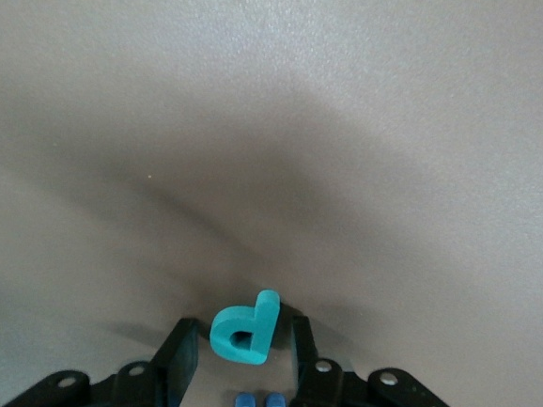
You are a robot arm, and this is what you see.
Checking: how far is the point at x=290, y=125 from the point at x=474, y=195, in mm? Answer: 78 mm
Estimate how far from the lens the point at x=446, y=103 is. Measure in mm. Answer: 131 mm
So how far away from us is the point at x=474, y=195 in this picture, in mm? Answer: 143 mm
